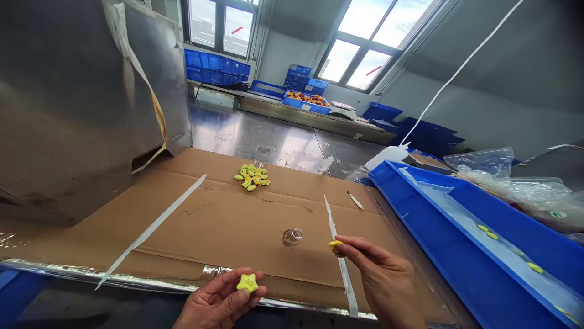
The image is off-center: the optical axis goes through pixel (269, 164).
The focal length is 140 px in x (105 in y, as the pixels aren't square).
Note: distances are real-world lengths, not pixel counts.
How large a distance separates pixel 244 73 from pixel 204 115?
0.622 m

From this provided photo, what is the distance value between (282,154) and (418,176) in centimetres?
59.8

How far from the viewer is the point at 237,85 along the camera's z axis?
1203mm

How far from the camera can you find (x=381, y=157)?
26.63 inches

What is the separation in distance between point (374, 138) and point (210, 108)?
153.7 centimetres

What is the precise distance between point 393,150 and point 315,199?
531 millimetres

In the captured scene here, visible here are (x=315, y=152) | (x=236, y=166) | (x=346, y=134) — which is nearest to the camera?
(x=236, y=166)

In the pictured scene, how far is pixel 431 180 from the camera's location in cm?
62.0

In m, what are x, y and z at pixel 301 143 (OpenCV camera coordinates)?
(0.175, -0.152, 0.791)

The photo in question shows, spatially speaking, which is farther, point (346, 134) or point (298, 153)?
point (346, 134)

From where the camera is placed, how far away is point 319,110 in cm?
108.3

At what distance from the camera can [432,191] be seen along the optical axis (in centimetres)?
64.6

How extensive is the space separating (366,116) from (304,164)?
11.449 feet

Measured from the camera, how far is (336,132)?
53.65 inches

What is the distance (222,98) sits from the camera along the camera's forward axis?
109.8 cm

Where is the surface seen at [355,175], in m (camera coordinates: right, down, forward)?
(0.385, 0.064, 0.640)

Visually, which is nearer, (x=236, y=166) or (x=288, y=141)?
(x=236, y=166)

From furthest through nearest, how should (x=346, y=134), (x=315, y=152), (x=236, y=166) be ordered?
1. (x=346, y=134)
2. (x=315, y=152)
3. (x=236, y=166)

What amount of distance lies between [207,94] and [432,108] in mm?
3751

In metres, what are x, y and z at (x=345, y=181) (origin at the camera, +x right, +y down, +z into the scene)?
(0.299, 0.088, 0.561)

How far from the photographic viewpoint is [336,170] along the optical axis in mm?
624

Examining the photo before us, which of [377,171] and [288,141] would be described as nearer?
[377,171]

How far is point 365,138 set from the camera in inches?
52.90
